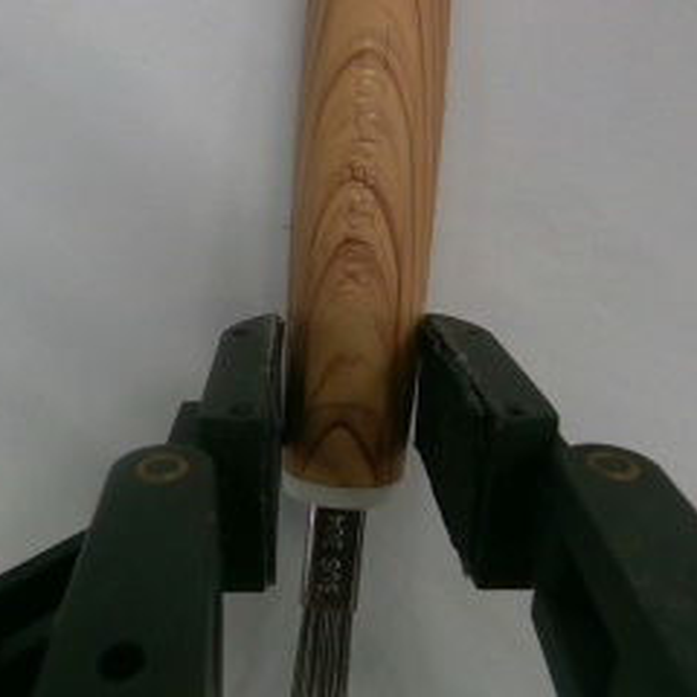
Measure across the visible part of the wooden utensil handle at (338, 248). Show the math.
Real size: about 1.9 cm
Edge pixels: (291, 244), (424, 256)
Size in pixels = sqrt((424 - 291)^2 + (256 - 244)^2) = 134 px
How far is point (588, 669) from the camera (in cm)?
6.3
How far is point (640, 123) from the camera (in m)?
0.11
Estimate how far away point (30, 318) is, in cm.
11.8
